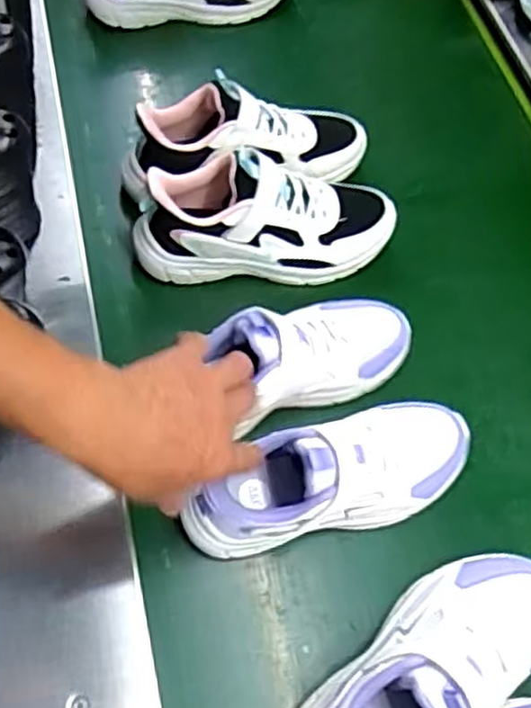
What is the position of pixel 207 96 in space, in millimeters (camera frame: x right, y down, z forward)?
(-60, -260, 697)

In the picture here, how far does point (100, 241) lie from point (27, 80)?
0.601ft

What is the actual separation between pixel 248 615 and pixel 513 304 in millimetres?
416

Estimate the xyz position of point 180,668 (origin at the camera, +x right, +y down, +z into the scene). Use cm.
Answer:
(-7.0, 24.4, 58.1)

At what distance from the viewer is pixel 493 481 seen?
2.247 ft

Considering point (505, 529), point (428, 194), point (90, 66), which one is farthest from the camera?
point (90, 66)

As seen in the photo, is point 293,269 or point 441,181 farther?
point 441,181

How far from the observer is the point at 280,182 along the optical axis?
2.215 feet

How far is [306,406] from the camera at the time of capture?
67.0 cm

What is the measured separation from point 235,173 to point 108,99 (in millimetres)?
282

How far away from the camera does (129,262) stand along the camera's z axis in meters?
0.726

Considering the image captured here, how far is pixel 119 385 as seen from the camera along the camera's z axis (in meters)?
0.404

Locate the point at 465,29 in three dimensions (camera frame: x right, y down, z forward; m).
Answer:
(0.271, -0.449, 0.977)

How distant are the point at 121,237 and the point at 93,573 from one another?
346 millimetres

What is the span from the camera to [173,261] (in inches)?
27.49

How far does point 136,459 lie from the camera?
0.402m

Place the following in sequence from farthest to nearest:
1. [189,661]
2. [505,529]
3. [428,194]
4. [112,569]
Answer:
[428,194]
[112,569]
[505,529]
[189,661]

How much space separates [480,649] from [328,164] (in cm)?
47.5

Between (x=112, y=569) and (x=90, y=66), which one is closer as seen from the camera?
(x=112, y=569)

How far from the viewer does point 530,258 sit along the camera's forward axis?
0.795 m

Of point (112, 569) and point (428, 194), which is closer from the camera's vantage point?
point (112, 569)

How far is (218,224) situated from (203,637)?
13.85 inches

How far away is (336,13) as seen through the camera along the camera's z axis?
3.019ft
